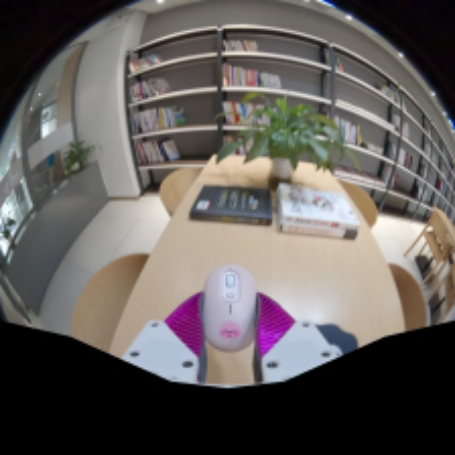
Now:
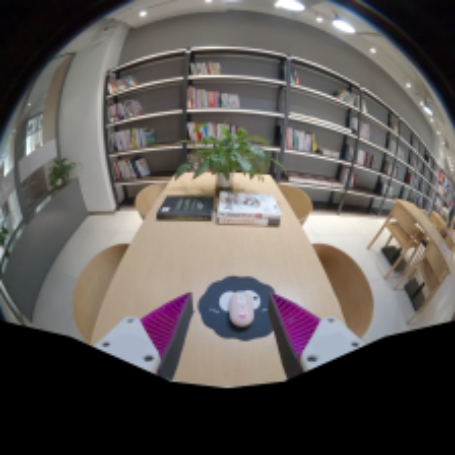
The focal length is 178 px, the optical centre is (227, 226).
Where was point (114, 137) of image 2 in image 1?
[138, 117]
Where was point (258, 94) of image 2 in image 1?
[301, 77]
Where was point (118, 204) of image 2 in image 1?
[143, 189]
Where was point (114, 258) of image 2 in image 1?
[128, 273]
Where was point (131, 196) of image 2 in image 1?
[157, 180]
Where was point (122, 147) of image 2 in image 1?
[148, 127]
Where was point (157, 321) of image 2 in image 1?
on the gripper
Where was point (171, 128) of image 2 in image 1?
[204, 108]
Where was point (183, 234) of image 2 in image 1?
[232, 247]
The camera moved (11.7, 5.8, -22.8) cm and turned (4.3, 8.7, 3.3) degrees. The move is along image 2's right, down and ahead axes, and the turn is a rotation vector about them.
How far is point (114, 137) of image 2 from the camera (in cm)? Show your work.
Same point in image 1: (138, 117)
Lens distortion: too large to triangulate
Depth by eye ≈ 176.9 cm
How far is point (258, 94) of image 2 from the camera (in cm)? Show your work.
Same point in image 1: (301, 77)
Lens distortion: too large to triangulate
Depth by eye ≈ 169.6 cm
